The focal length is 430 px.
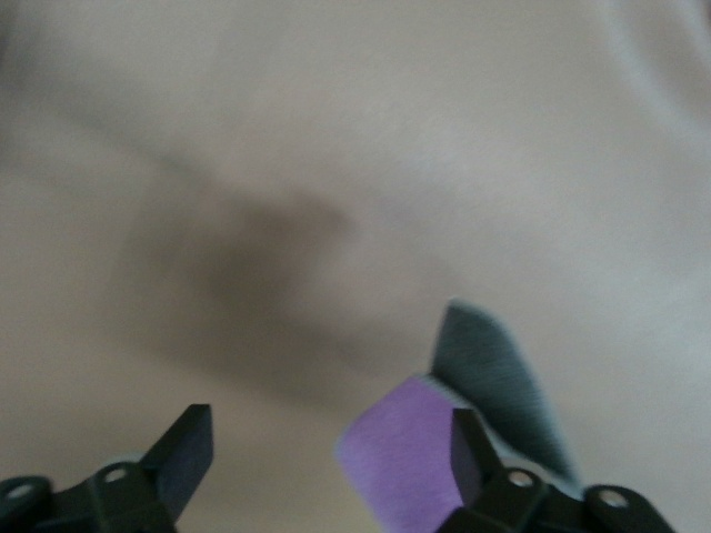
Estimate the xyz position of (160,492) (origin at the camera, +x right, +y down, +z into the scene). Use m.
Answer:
(-0.054, 0.060, 0.116)

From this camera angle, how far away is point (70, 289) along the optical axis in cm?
32.2

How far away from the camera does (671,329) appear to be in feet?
1.692

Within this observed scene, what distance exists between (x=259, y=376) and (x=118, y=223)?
18.0 centimetres

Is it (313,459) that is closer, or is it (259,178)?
(259,178)

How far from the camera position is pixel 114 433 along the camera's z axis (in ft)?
1.268

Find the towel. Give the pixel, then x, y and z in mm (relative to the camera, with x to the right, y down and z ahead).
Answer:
(407,455), at (23, 90, 209)

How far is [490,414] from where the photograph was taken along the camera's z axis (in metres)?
0.198

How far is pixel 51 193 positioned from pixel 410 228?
0.267m

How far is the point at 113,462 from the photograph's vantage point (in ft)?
1.311

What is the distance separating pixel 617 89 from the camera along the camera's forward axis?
0.362m

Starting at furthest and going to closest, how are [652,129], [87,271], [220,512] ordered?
1. [220,512]
2. [652,129]
3. [87,271]

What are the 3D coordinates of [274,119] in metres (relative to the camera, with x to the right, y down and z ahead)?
(-0.060, -0.108, 0.306)

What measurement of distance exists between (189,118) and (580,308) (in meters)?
0.420

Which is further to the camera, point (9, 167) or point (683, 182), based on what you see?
point (683, 182)

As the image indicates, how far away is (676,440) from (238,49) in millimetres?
760

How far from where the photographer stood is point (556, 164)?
0.380 metres

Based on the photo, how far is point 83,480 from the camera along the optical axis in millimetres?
399
